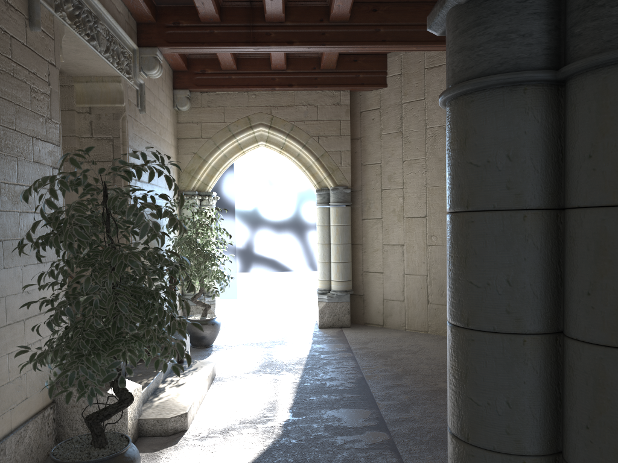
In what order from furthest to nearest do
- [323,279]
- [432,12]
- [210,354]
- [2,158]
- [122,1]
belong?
[323,279] > [210,354] > [122,1] > [2,158] > [432,12]

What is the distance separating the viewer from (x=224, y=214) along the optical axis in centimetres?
846

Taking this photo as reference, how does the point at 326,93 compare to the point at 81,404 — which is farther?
the point at 326,93

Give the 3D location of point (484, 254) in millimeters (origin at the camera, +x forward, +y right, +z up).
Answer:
(1019, 335, 3)

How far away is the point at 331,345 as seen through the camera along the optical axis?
18.8 ft

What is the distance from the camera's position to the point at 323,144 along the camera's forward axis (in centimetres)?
659

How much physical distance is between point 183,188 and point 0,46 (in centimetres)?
401

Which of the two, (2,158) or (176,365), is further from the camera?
(2,158)

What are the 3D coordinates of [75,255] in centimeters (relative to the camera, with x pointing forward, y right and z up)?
(219, -96, 0)

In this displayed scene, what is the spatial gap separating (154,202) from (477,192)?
5.11ft

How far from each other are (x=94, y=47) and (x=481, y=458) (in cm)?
377

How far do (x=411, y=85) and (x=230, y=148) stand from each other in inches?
90.8

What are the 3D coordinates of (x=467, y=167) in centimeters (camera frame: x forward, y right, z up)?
(104, 31, 17)

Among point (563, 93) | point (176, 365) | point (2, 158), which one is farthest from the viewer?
point (2, 158)

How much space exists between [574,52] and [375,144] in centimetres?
578

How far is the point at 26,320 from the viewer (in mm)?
2749

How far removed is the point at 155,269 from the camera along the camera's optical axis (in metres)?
2.39

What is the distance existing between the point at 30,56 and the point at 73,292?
4.72ft

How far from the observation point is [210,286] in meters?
5.45

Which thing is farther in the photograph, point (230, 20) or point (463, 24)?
point (230, 20)

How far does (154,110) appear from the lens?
215 inches

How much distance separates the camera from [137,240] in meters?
4.75

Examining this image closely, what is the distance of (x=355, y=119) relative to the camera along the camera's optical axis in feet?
22.3
